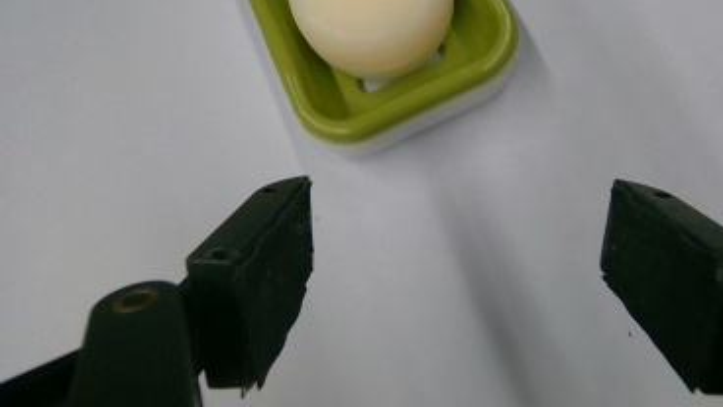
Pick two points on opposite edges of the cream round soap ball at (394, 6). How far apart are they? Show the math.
True size ≈ 6.1 cm
Edges: (291, 6), (452, 6)
Size in pixels = 452 - 291 = 161 px
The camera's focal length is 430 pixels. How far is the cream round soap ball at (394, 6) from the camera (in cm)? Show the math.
Distance from the camera = focal length × true size / size in pixels = 430 × 6.1 / 161 = 16.3 cm
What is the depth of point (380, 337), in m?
0.18
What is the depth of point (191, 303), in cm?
6.5
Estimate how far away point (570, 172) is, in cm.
18.6
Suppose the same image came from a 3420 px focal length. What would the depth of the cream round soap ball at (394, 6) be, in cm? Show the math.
Distance from the camera = focal length × true size / size in pixels = 3420 × 6.1 / 161 = 129.6 cm
